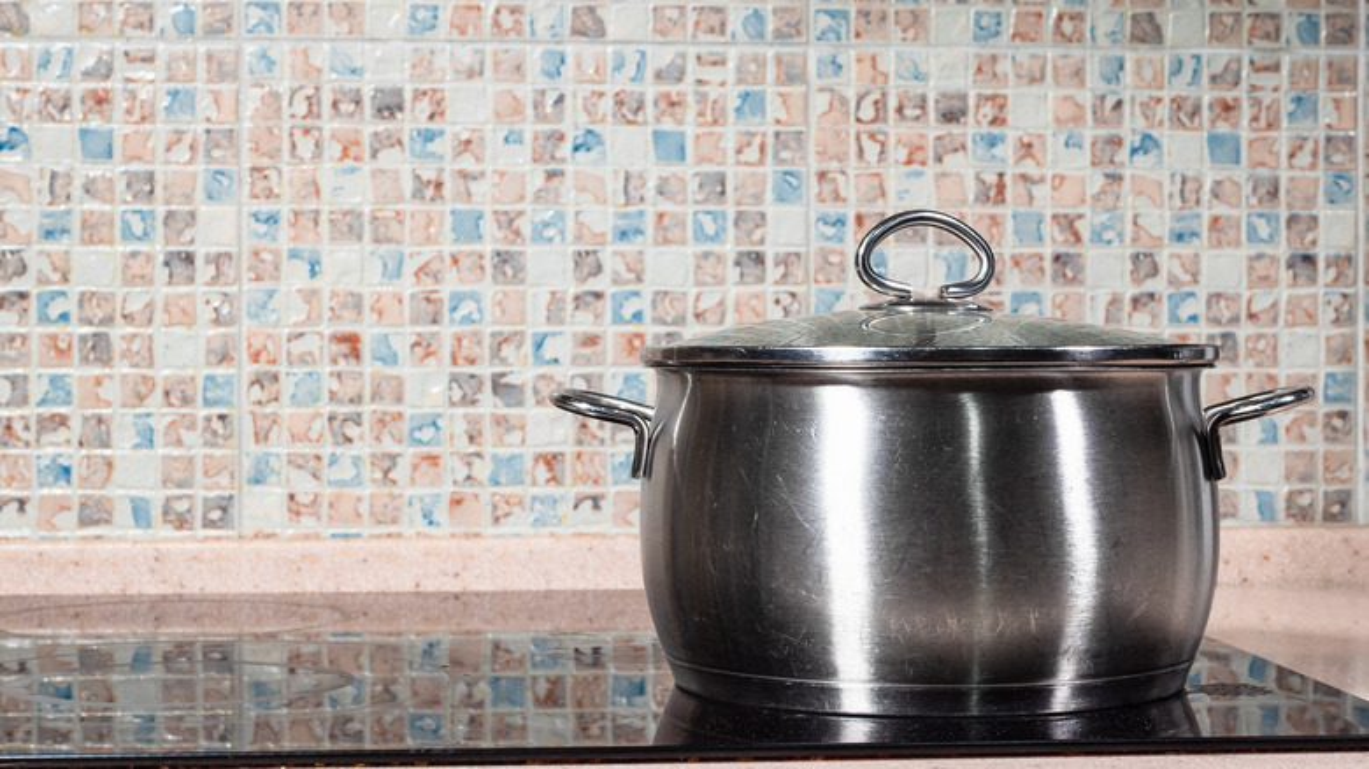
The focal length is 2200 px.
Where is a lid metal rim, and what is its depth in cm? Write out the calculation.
Location: (931, 355)
Edges: (641, 355), (1215, 355)
Apparent size = 1215 − 641 = 574 px
Real size ≈ 24.5 cm
Distance = focal length × real size / apparent size = 2200 × 24.5 / 574 = 93.9 cm
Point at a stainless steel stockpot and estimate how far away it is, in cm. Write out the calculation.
Location: (931, 506)
Edges: (646, 501), (1215, 511)
Apparent size = √((1215 − 646)² + (511 − 501)²) = 569 px
Real size ≈ 24.5 cm
Distance = focal length × real size / apparent size = 2200 × 24.5 / 569 = 94.7 cm
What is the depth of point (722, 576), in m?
0.97
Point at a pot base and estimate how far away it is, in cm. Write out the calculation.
Location: (929, 694)
Edges: (676, 683), (1178, 690)
Apparent size = √((1178 − 676)² + (690 − 683)²) = 502 px
Real size ≈ 21.8 cm
Distance = focal length × real size / apparent size = 2200 × 21.8 / 502 = 95.5 cm
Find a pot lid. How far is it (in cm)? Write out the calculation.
Location: (927, 327)
Edges: (648, 348), (1211, 348)
Apparent size = 1211 − 648 = 563 px
Real size ≈ 24.7 cm
Distance = focal length × real size / apparent size = 2200 × 24.7 / 563 = 96.5 cm
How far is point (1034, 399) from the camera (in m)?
0.95
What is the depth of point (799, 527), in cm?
94.7
